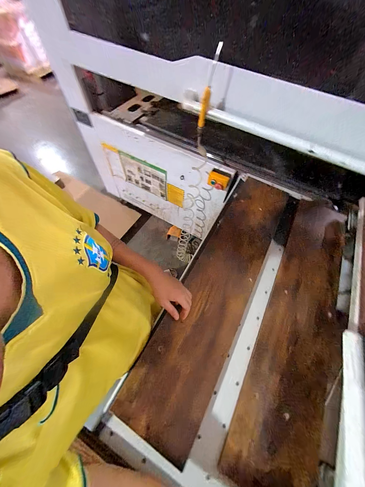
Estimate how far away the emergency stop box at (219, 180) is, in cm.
96.6
